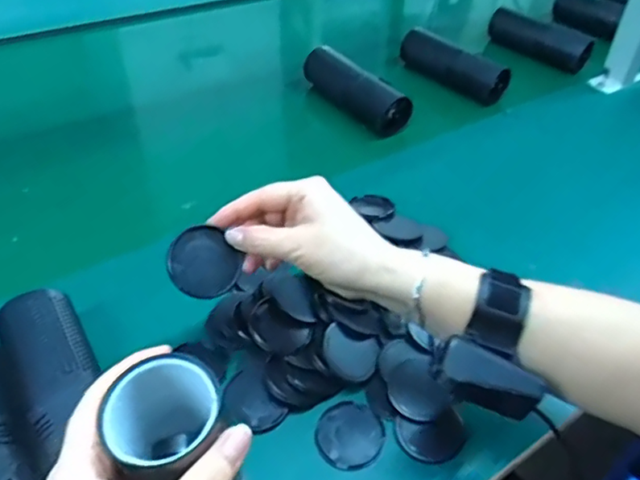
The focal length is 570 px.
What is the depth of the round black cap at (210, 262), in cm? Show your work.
Endpoints: (166, 260), (244, 260)
Actual span ≈ 5.4 cm
Span in the image = 244 − 166 = 78 px
Distance from the camera = focal length × actual span / span in the image = 570 × 5.4 / 78 = 39.5 cm
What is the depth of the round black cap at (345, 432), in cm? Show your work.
Endpoints: (314, 436), (385, 436)
Actual span ≈ 5.3 cm
Span in the image = 385 − 314 = 71 px
Distance from the camera = focal length × actual span / span in the image = 570 × 5.3 / 71 = 42.5 cm
